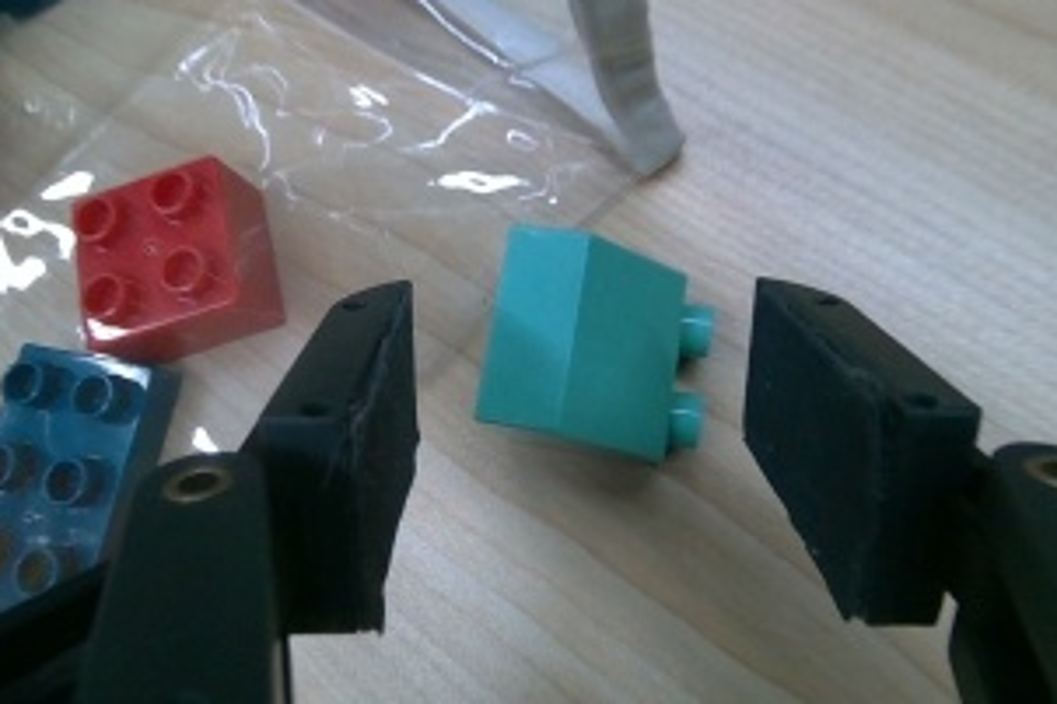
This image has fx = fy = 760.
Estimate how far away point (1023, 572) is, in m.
0.059
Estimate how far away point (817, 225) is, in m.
0.144
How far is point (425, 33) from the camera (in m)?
0.169
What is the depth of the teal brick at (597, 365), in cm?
11.8
